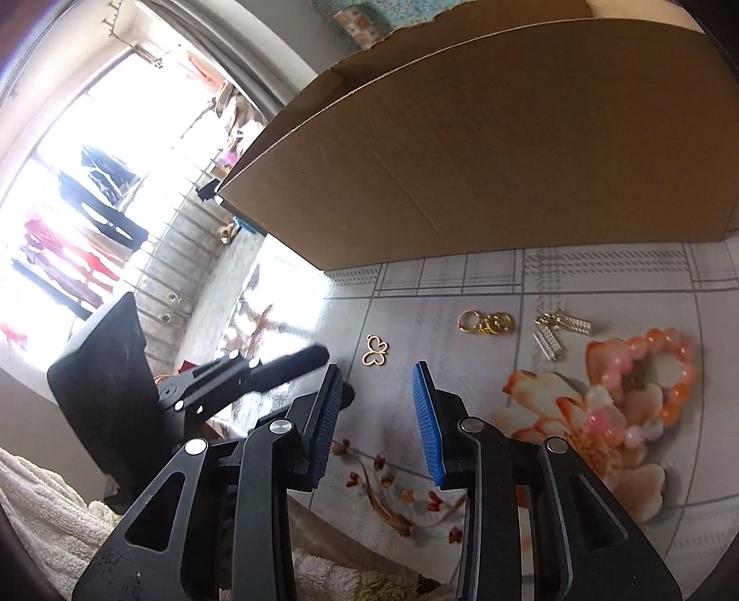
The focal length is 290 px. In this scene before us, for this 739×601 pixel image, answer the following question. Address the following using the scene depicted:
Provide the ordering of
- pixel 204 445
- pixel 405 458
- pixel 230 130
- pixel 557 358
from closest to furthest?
pixel 204 445, pixel 557 358, pixel 405 458, pixel 230 130

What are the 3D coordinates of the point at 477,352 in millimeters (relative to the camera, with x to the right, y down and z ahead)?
(52, 25, 142)

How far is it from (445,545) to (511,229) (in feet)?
0.547

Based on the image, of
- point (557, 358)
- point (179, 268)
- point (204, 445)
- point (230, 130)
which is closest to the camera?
point (204, 445)

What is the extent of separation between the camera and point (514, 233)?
0.459 ft

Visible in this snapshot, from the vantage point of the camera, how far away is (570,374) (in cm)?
10.7

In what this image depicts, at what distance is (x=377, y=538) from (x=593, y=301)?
170mm

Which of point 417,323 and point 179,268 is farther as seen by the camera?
point 179,268

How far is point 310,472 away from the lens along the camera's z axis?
0.222ft

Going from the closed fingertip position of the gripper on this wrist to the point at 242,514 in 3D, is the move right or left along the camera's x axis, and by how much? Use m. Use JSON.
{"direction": "left", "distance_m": 0.031}

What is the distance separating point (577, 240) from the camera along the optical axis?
0.125m

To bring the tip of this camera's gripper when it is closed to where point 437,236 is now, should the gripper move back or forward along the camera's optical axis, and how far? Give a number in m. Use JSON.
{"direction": "forward", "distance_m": 0.035}

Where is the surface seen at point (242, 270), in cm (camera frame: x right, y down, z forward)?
(-87.7, -22.4, 169.4)

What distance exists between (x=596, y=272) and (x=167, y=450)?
0.255 metres

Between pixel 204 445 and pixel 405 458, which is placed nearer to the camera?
pixel 204 445

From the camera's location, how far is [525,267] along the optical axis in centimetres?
14.5

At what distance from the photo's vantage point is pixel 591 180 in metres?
0.088

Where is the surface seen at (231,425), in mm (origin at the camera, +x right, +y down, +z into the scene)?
(-145, 119, 238)

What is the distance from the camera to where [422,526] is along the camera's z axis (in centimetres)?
11.1

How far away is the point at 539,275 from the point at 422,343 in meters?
0.077

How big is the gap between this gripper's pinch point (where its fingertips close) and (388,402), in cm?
3.6

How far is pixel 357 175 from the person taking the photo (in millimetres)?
131

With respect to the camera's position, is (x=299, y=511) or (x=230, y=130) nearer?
(x=299, y=511)

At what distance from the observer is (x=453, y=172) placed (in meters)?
0.114

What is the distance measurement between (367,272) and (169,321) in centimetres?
249.6

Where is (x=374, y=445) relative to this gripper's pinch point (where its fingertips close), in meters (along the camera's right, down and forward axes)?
(-0.003, 0.045, 0.021)

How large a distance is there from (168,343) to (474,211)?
2.631m
